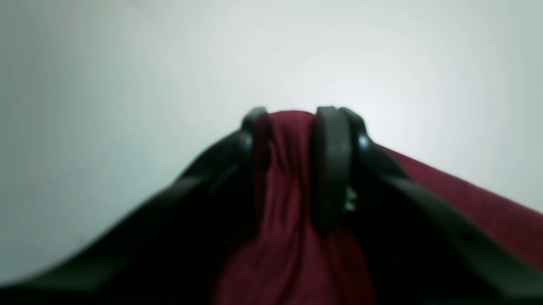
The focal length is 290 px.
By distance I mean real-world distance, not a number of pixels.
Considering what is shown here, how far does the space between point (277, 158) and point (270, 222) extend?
0.083 feet

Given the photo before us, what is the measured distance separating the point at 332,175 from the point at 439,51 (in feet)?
0.301

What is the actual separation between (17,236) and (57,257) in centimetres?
2.3

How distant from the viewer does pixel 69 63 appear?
16.2 centimetres

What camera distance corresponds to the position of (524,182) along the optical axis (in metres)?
0.109

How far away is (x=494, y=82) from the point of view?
123 millimetres

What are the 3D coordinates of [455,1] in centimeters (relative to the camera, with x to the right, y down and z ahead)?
(9.4, -7.7, 13.7)

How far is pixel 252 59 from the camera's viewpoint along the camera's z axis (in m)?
0.145

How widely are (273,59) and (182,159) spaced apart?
0.064 metres

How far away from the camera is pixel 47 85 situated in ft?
0.523

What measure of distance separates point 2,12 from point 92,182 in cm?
13.5

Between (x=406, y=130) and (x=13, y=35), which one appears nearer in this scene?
(x=406, y=130)

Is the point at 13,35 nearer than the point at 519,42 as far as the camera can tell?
No

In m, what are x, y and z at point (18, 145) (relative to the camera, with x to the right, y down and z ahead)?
(-0.123, -0.004, 0.151)

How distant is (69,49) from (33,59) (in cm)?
2.1

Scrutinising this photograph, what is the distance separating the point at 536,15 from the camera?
0.129 meters

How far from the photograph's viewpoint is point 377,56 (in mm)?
135

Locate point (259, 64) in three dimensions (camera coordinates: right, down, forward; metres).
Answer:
(-0.005, -0.044, 0.143)

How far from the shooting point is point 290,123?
119 millimetres

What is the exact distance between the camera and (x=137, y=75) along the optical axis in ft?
0.500
